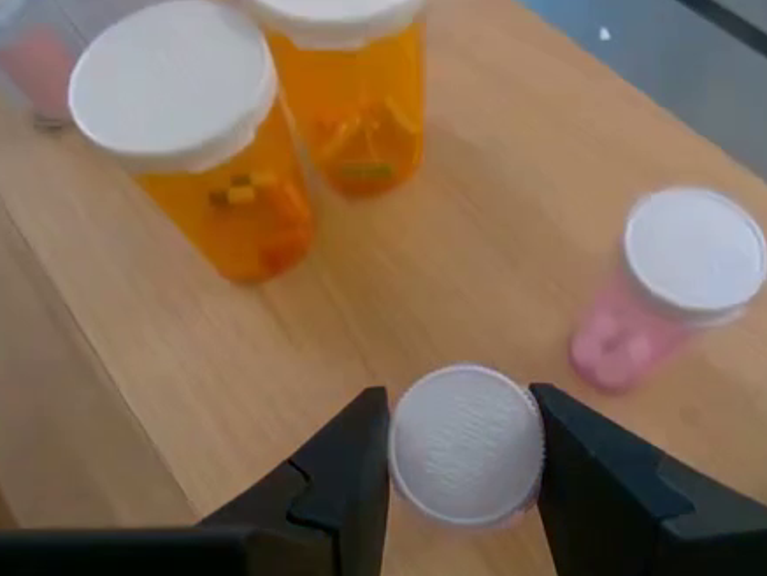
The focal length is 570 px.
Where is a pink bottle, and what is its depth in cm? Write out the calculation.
Location: (681, 290)
Endpoints: (618, 272), (728, 322)
Span in the image = sqrt((728 - 618)**2 + (322 - 272)**2) = 121 px
True span ~ 2.1 cm
Distance = focal length * true span / span in the image = 570 * 2.1 / 121 = 9.9 cm
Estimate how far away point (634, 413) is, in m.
0.155
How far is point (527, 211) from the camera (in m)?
0.181
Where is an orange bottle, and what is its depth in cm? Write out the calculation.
Location: (174, 79)
Endpoints: (151, 196), (274, 74)
Span in the image = sqrt((274 - 151)**2 + (196 - 74)**2) = 173 px
True span ~ 4.0 cm
Distance = focal length * true span / span in the image = 570 * 4.0 / 173 = 13.2 cm
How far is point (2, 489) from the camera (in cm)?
29.8
